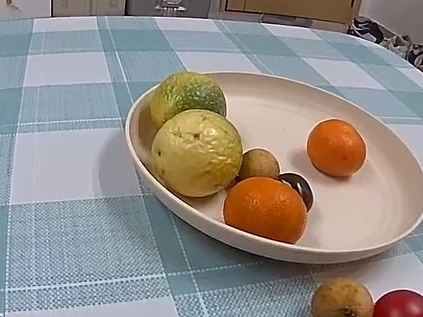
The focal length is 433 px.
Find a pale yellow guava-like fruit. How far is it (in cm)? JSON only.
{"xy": [197, 153], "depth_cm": 24.9}
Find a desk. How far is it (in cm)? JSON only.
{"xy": [81, 246], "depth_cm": 24.2}
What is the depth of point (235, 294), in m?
0.231
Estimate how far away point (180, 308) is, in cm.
21.8
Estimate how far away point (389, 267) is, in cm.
26.0
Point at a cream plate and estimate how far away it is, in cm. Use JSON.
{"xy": [390, 205], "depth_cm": 30.8}
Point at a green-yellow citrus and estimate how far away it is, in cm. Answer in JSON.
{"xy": [188, 97], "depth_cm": 29.4}
